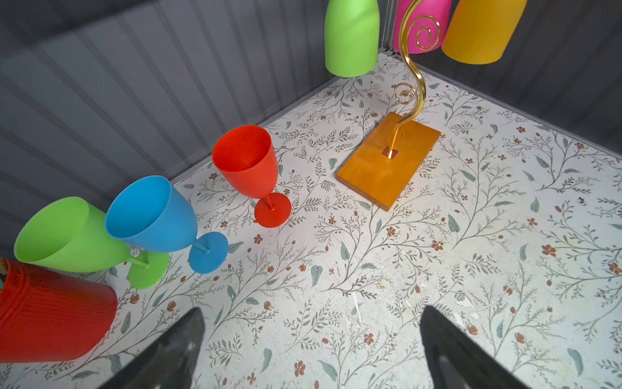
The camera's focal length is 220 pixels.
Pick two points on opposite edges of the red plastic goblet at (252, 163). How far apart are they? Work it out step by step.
Physical size ≈ 18.3 cm
Edge pixels: (228, 132), (290, 213)
Apparent size = √((290 - 228)² + (213 - 132)²) = 102 px
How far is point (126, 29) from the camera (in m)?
0.342
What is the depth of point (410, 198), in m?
0.417
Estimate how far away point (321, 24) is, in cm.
54.8
